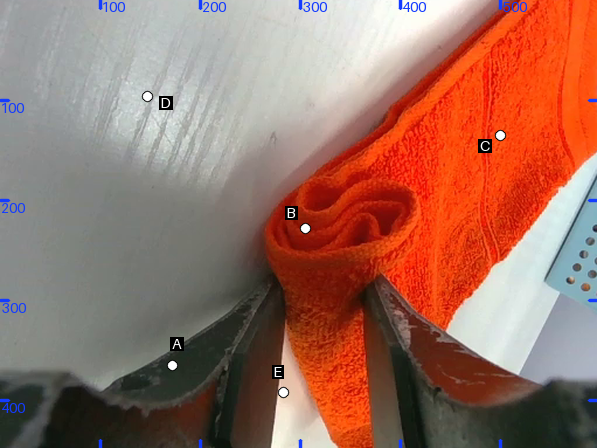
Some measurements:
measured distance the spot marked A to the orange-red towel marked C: 16.9 cm
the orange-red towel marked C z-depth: 20.2 cm
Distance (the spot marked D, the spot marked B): 5.6 cm
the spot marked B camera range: 13.5 cm
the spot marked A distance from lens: 8.2 cm
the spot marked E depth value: 18.4 cm
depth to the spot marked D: 9.5 cm
